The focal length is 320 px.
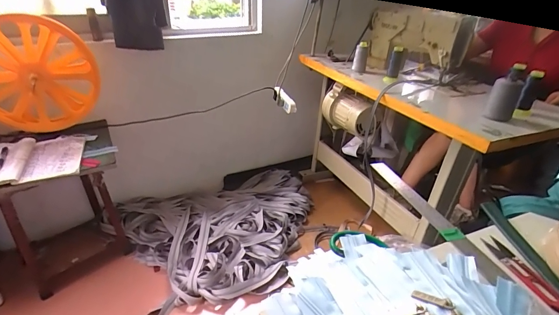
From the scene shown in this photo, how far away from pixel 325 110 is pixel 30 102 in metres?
1.130

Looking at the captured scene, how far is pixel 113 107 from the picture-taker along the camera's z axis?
49.17 inches

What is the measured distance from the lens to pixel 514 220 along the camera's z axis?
52.9cm

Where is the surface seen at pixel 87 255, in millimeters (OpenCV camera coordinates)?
(-785, 400, 1258)

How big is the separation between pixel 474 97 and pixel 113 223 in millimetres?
1473

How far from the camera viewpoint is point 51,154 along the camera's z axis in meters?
0.955

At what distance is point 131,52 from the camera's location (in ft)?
3.421

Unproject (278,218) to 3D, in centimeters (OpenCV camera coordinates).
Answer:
(-0.6, 27.9, 143.1)

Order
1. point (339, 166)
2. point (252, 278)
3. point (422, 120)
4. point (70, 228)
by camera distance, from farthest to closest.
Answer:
point (339, 166), point (70, 228), point (252, 278), point (422, 120)

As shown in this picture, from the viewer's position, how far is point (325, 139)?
1762 millimetres

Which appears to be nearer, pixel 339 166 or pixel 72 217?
pixel 72 217

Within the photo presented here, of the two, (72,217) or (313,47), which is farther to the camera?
(313,47)

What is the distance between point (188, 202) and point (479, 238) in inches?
49.31

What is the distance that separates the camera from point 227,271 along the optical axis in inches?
47.39

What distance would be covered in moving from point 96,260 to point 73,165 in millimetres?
524

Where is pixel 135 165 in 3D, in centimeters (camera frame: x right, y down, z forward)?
(-73.8, 4.2, 159.4)

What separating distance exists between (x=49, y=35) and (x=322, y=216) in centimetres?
130.2

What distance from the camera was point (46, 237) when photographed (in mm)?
1273

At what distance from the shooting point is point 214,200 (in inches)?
61.25

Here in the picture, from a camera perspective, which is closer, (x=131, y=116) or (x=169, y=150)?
(x=131, y=116)

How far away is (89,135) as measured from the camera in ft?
3.525

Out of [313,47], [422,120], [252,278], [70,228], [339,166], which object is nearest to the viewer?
[422,120]

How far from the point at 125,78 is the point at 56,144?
324 mm
